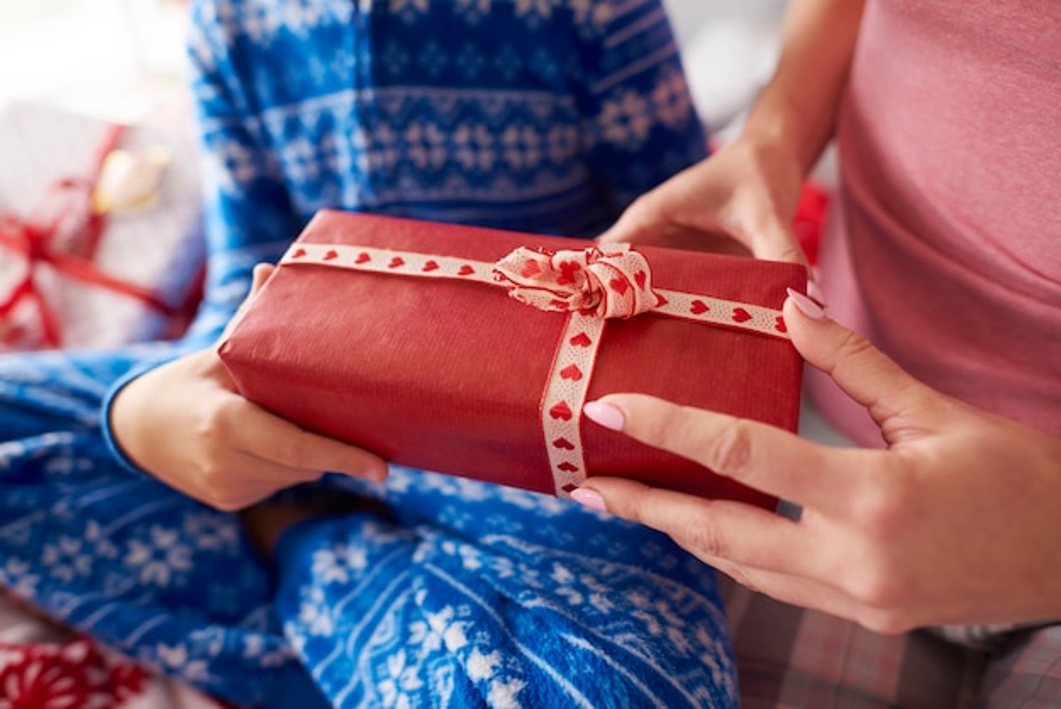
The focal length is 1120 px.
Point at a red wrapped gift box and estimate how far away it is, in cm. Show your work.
Pixel: (511, 358)
Opposite edges: (231, 333), (800, 363)
Size in the image = √((800 − 231)² + (363 − 333)²) = 570 px
Physical size ≈ 19.6 cm
Depth = focal length × physical size ÷ size in the image = 1120 × 19.6 ÷ 570 = 38.5 cm
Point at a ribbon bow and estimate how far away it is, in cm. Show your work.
Pixel: (580, 282)
Opposite edges: (494, 272), (651, 289)
Size in the image = √((651 − 494)² + (289 − 272)²) = 158 px
Physical size ≈ 5.4 cm
Depth = focal length × physical size ÷ size in the image = 1120 × 5.4 ÷ 158 = 38.3 cm
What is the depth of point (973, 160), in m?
0.436
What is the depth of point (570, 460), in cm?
38.5
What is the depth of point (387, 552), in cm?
47.7
